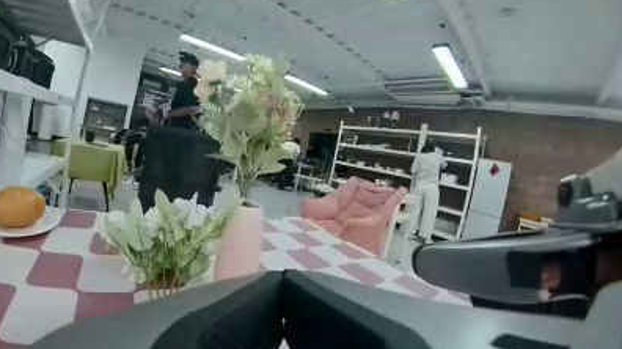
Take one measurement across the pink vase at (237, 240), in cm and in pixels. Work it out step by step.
Physical span ≈ 5.5 cm
Edge pixels: (217, 240), (261, 242)
Span in pixels = √((261 − 217)² + (242 − 240)²) = 44 px
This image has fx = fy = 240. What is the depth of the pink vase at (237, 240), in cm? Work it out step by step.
Depth = focal length × physical span ÷ span in pixels = 240 × 5.5 ÷ 44 = 30.0 cm
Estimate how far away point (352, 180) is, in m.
2.295
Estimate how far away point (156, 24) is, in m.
3.722
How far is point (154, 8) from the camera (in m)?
3.260
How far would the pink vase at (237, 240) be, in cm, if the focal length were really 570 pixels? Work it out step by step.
Depth = focal length × physical span ÷ span in pixels = 570 × 5.5 ÷ 44 = 71.2 cm
